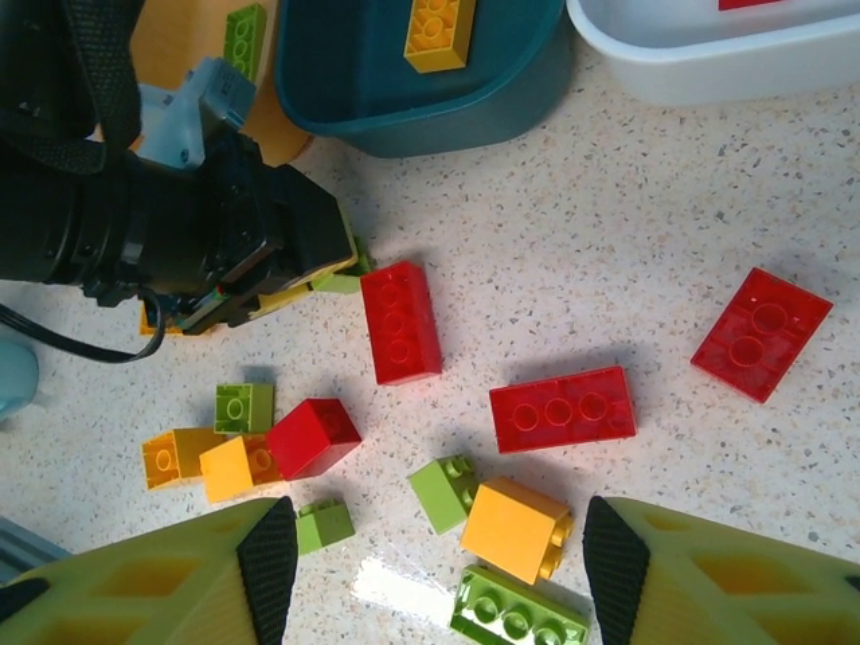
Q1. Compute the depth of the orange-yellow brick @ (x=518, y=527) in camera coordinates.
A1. 9 in.

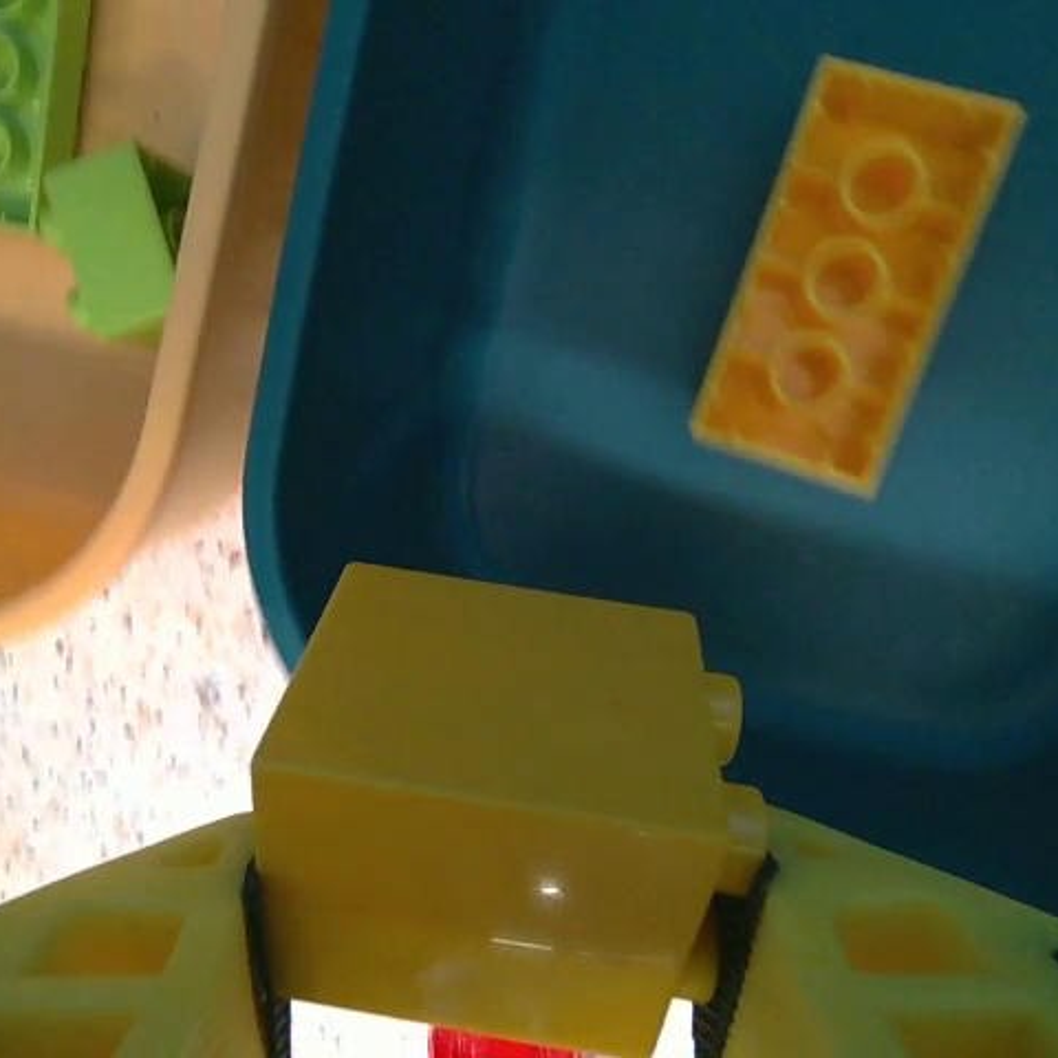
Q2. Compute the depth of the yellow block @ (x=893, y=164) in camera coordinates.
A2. 5 in.

